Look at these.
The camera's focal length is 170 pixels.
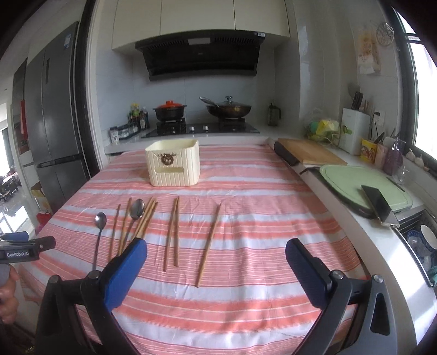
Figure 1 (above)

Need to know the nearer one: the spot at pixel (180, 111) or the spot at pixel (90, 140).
The spot at pixel (90, 140)
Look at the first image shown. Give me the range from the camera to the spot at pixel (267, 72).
About 1.161 meters
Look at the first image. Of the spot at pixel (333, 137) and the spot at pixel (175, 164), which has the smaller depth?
The spot at pixel (175, 164)
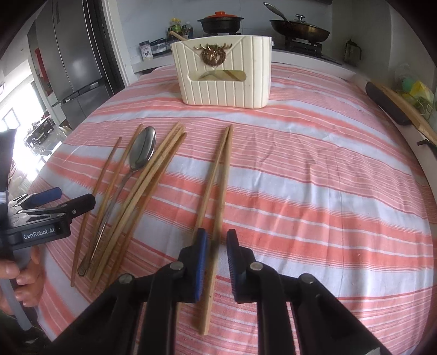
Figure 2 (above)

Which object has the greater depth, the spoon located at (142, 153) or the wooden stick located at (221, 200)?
The spoon
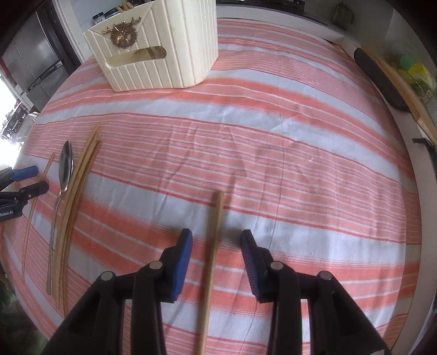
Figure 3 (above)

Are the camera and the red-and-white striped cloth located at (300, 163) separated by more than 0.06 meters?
Yes
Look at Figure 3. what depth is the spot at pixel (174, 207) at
About 0.134 meters
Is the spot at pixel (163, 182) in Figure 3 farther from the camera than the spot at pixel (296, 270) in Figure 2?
Yes
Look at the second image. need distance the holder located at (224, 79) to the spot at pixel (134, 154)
About 0.176 meters
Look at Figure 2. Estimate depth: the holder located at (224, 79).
About 0.222 meters
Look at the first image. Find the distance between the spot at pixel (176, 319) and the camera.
About 0.184 meters
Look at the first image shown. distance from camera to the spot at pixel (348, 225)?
About 0.285 meters
